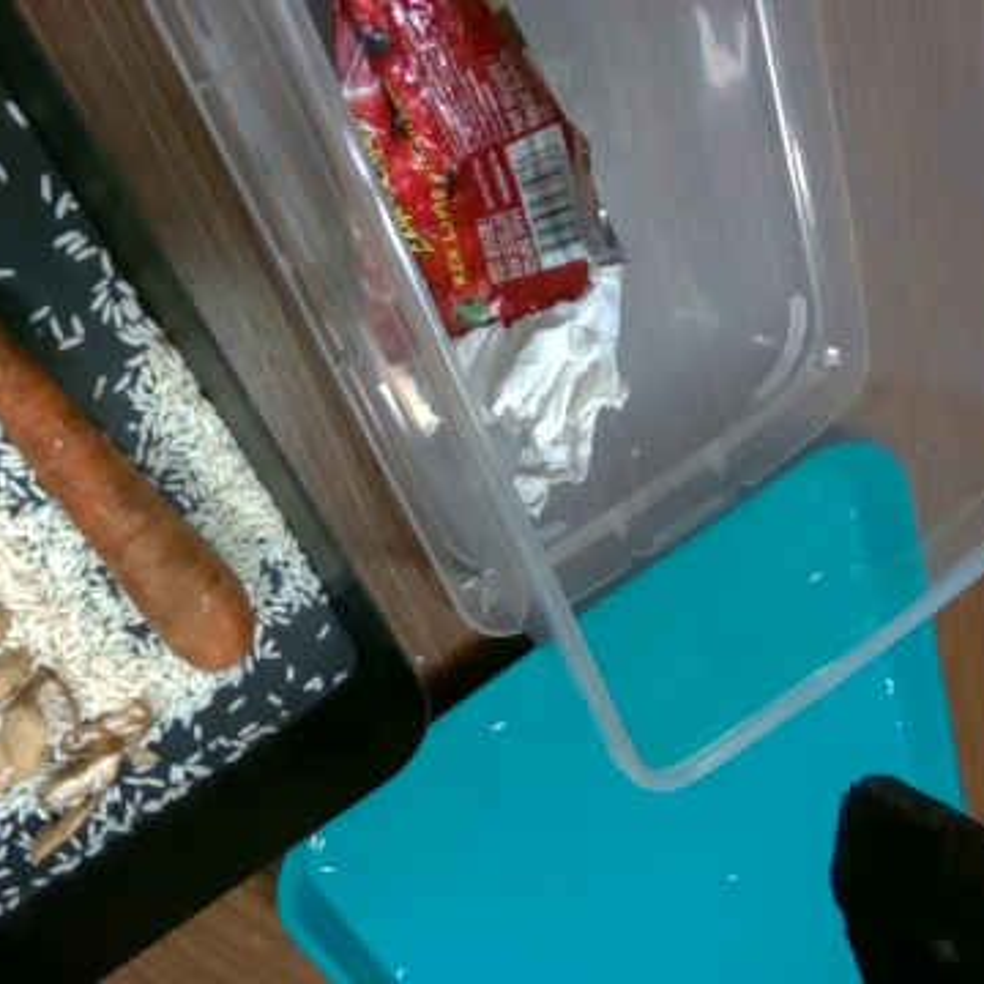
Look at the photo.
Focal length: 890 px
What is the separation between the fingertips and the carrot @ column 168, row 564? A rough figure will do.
Around 6 inches, I'd say.
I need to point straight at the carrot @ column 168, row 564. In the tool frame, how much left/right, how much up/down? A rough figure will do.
You'd move 3 inches to the left and 2 inches down.
